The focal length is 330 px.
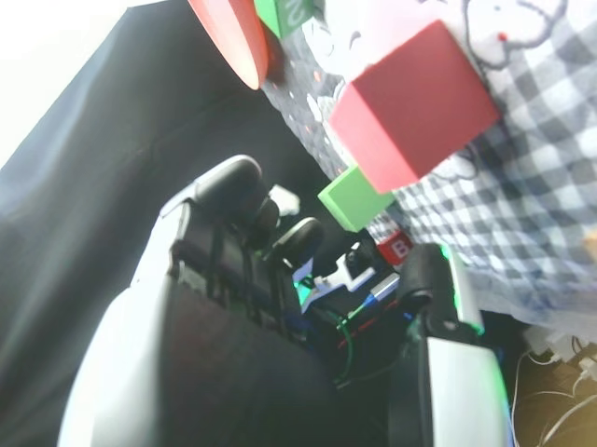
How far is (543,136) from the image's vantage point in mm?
116

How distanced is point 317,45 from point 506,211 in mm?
180

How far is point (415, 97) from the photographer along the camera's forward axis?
123mm

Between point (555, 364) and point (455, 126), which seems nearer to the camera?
point (455, 126)

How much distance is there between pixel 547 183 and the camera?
0.13 metres

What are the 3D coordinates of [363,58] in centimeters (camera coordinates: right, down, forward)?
(3.5, -11.9, 19.3)

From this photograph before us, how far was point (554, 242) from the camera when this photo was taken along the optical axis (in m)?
0.15

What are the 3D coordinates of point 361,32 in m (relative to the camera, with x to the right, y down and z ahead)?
(0.031, -0.125, 0.176)

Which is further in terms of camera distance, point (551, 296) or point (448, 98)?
point (551, 296)

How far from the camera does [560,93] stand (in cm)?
10.1

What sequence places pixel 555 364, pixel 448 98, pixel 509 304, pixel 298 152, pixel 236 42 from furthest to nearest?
pixel 555 364, pixel 298 152, pixel 236 42, pixel 509 304, pixel 448 98

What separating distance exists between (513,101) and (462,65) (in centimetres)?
2.5

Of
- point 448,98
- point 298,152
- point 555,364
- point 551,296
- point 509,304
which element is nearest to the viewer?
point 448,98

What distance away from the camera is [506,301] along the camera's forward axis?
0.24 metres

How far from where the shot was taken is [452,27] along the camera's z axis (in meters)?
0.12

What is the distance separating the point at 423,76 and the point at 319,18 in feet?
0.41

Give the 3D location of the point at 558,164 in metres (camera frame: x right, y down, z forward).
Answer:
(0.096, -0.034, 0.118)

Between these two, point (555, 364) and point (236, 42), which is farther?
point (555, 364)

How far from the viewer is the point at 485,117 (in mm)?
128

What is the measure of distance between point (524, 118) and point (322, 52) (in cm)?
17.1

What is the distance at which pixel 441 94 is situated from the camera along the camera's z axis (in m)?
0.12

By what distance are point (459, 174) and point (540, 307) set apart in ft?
0.33
